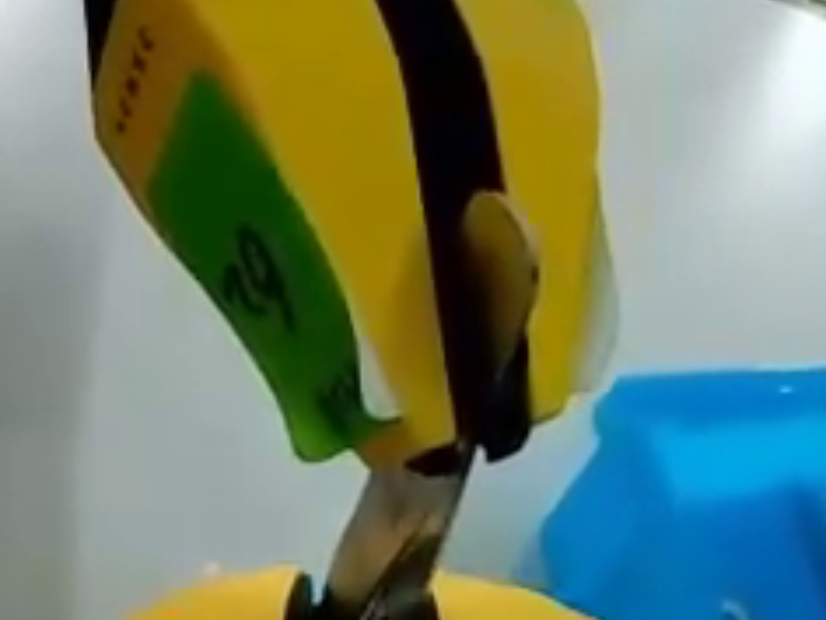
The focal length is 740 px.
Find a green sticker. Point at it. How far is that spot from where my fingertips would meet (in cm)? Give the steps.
Where the fingertips would meet: at (386, 582), depth: about 12.5 cm
Green sticker: at (225, 208), depth: about 6.3 cm
Forward = object depth - fingertip depth = 6.3 - 12.5 = -6.2 cm
Right of the fingertips: about -1.6 cm
Down from the fingertips: about -6.5 cm
Total distance = sqrt(forward^2 + right^2 + down^2) = sqrt((-6.2)^2 + (-1.6)^2 + (-6.5)^2) = 9.1 cm
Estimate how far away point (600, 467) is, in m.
0.148
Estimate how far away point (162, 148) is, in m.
0.066
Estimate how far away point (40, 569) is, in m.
0.138
